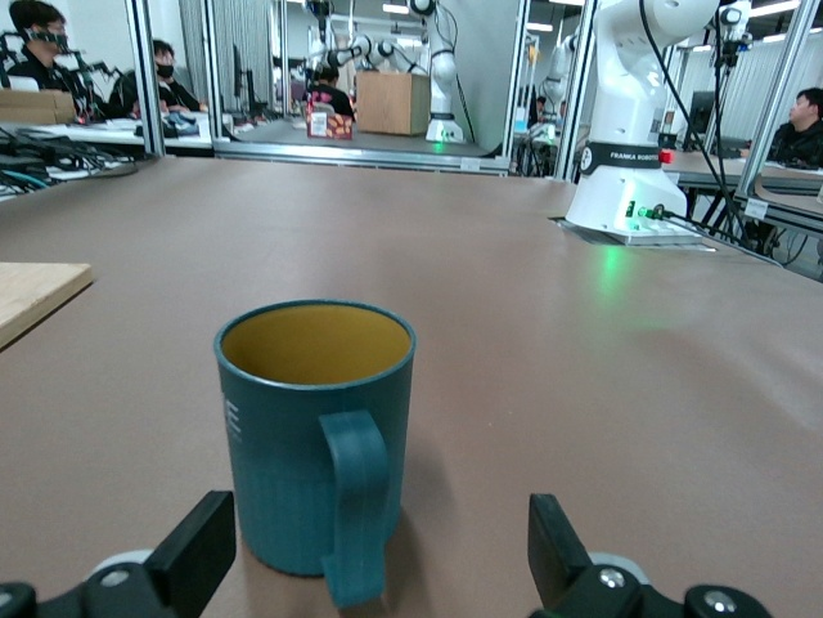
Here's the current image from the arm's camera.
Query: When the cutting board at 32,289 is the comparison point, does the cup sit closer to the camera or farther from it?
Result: closer
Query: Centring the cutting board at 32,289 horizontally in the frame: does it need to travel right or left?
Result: right
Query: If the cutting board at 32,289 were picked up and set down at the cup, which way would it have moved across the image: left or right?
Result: right
